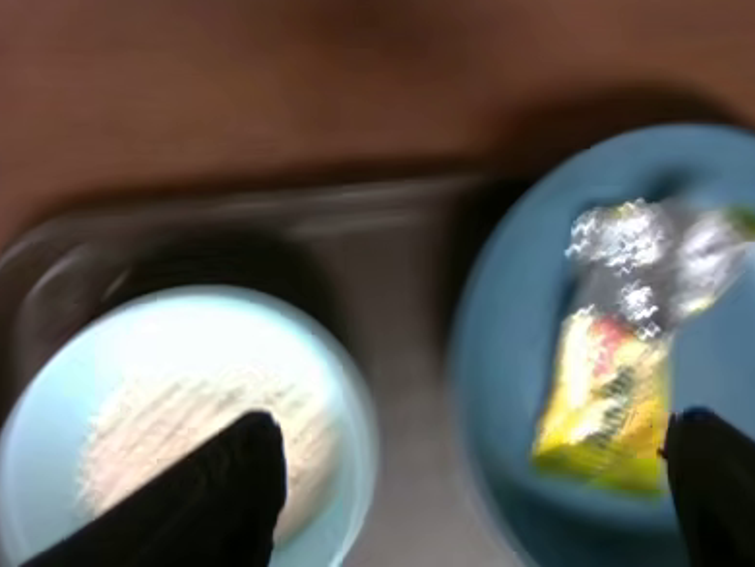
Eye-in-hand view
Would you say the light blue cup near column 198, row 328 is left or right of the gripper?
Aligning the TCP with the light blue cup near column 198, row 328 requires a shift to the left.
Would a 60 mm advance of the TCP along its approach vector fall short of the light blue cup near column 198, row 328? (Y/N)
Y.
